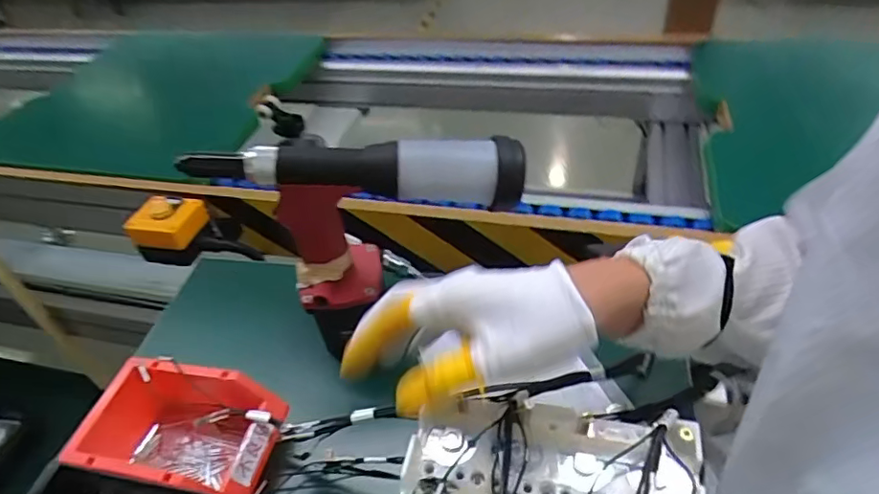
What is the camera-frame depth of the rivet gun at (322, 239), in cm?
51.6
